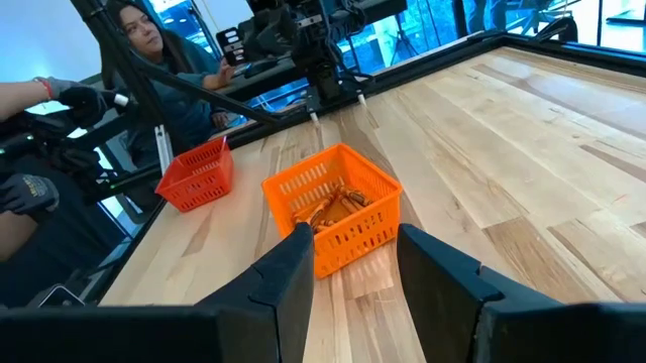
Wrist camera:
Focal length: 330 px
(1) What's the distance from the claw tips to the orange basket at (297, 188) (meters)?
Solution: 0.301
